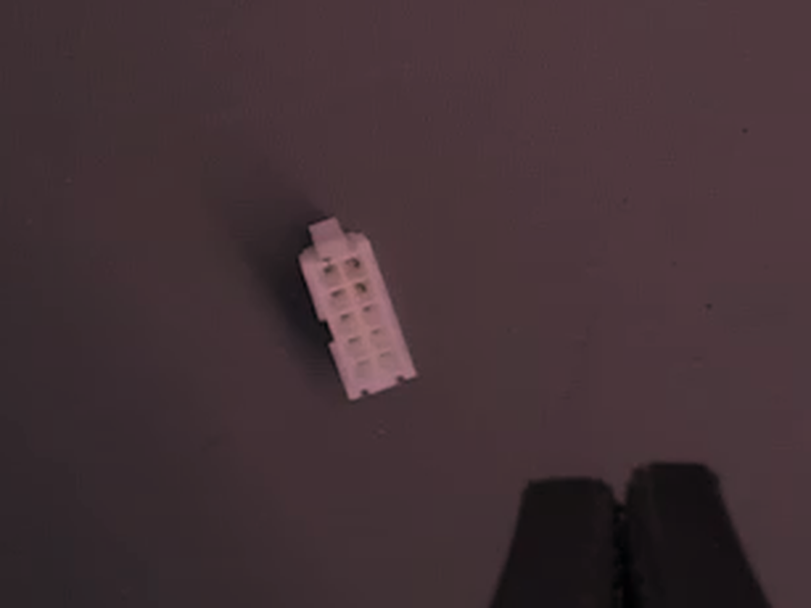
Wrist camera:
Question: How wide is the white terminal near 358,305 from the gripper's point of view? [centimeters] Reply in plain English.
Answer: My estimate is 1.2 centimetres.

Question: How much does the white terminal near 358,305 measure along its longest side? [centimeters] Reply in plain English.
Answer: Somewhere around 3.2 centimetres.

